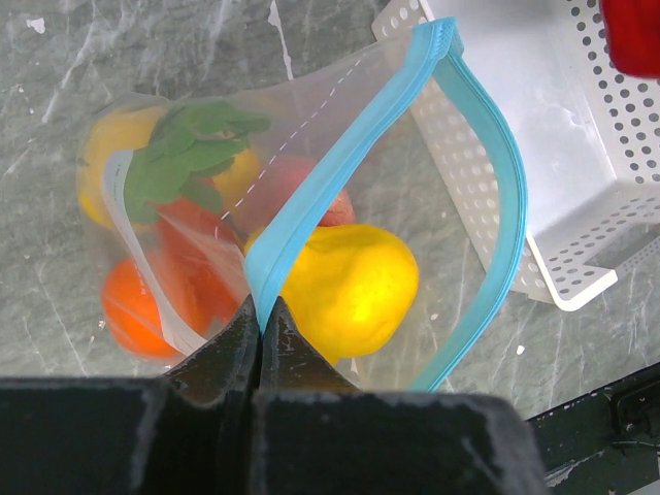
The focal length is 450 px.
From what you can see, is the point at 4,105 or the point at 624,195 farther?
the point at 624,195

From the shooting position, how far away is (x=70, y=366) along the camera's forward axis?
12.30 inches

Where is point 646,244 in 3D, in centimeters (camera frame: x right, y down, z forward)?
(26.9, -0.2, 40.5)

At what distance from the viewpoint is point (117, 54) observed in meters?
0.319

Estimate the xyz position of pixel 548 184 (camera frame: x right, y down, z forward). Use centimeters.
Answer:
(21.5, -6.3, 46.3)

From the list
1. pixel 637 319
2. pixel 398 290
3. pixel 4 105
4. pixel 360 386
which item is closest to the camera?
pixel 398 290

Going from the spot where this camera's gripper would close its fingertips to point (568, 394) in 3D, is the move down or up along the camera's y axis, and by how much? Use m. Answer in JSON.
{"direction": "down", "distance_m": 0.136}

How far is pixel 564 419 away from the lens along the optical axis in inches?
19.03

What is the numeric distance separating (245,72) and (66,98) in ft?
0.450

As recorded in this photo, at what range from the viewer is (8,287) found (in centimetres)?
29.6

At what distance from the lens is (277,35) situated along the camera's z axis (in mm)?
364

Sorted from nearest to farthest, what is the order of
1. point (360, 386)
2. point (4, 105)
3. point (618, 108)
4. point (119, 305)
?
point (119, 305) → point (4, 105) → point (360, 386) → point (618, 108)

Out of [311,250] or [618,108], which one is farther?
[618,108]

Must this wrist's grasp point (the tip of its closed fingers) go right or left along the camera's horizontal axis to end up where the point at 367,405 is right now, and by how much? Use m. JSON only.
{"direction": "right", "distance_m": 0.024}

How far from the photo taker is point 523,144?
1.485ft

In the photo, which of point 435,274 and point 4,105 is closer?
point 4,105

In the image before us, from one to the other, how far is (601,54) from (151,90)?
1.358 feet

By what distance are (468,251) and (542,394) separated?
0.574 feet

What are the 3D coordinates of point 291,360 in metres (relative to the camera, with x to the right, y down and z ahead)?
(-0.008, 0.023, 0.089)

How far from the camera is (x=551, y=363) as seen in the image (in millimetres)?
478

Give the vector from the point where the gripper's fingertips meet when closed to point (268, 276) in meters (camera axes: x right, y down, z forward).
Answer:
(0.004, -0.011, -0.029)

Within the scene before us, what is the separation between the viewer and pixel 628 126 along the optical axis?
459 mm

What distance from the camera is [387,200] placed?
0.404 meters

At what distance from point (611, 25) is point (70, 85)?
0.336 m

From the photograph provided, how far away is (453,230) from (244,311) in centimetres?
34.0

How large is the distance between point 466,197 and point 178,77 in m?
0.261

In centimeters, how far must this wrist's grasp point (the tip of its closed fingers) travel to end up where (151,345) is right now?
15.7
